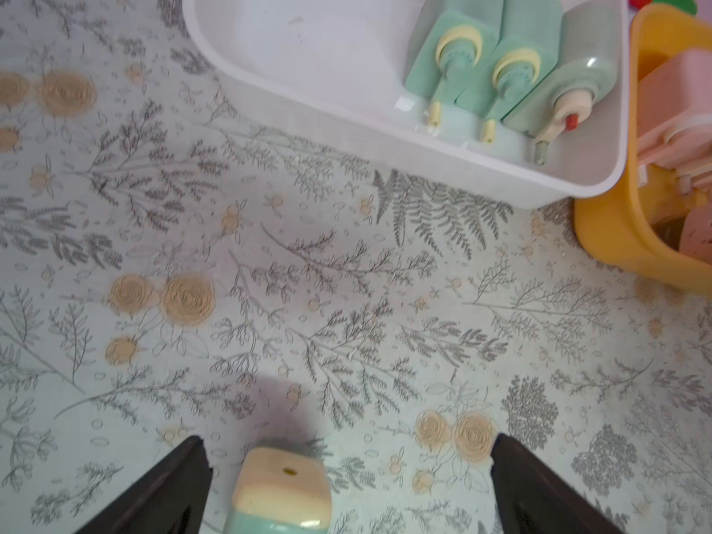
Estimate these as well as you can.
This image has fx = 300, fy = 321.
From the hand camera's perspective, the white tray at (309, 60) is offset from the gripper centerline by 0.132m up.
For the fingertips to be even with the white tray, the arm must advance 0.279m.
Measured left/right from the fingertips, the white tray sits 0.042m left.
